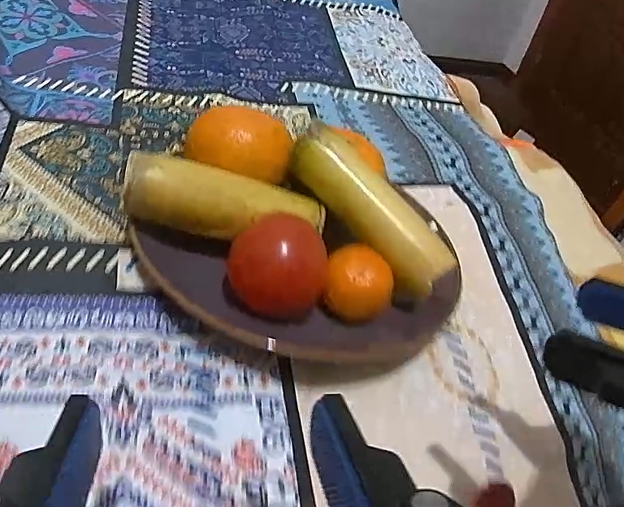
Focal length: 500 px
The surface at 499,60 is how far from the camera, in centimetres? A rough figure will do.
Approximately 216 cm.
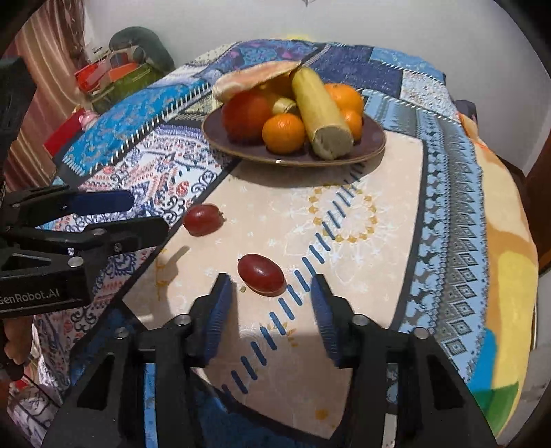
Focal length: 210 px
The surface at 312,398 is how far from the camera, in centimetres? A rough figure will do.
Approximately 9 cm.
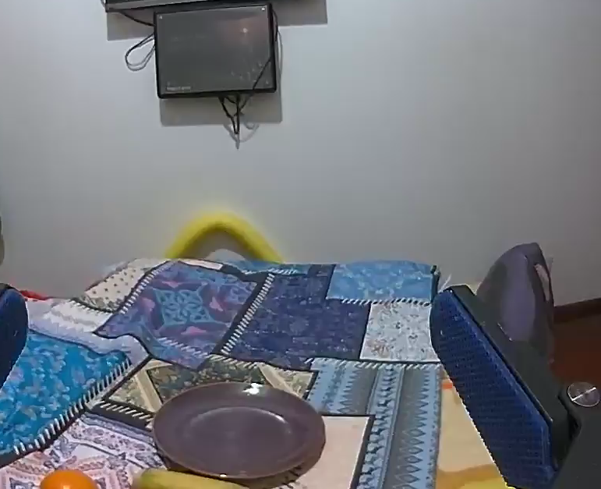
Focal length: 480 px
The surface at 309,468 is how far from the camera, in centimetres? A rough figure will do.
Approximately 49 cm.
